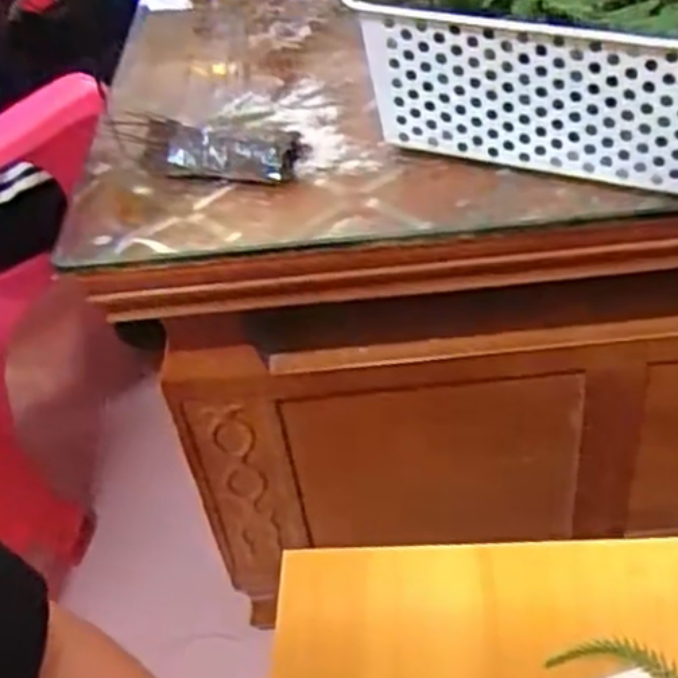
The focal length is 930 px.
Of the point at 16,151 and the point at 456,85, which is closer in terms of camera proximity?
the point at 456,85

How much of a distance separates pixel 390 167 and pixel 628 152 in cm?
17.1

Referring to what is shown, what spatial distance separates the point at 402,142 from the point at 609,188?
0.510 ft

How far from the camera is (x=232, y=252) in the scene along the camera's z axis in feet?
2.095

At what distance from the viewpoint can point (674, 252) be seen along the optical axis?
0.642 metres

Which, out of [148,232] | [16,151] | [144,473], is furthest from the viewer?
[144,473]

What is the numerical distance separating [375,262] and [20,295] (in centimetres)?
56.1

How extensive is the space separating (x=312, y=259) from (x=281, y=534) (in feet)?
1.134

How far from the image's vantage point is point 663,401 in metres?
0.782

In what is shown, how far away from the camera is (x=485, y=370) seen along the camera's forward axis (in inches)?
29.88

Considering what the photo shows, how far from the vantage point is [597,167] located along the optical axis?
626 millimetres

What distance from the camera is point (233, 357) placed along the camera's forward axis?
0.756 meters

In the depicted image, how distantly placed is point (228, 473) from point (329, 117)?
12.62 inches

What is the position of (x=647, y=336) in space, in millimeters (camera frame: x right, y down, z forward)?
(245, -2, 731)

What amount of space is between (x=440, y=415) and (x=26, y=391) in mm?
927

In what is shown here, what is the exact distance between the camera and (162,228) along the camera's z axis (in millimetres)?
667

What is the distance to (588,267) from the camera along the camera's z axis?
0.655 meters

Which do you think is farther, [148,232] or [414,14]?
[148,232]

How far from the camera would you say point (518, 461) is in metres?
0.840

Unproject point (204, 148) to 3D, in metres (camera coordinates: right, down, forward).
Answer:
(-0.100, -0.141, 0.702)

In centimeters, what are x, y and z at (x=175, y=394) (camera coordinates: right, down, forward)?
(-13.3, 4.5, 76.9)

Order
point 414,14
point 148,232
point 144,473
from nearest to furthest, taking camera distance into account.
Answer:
point 414,14
point 148,232
point 144,473

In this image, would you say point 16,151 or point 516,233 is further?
point 16,151
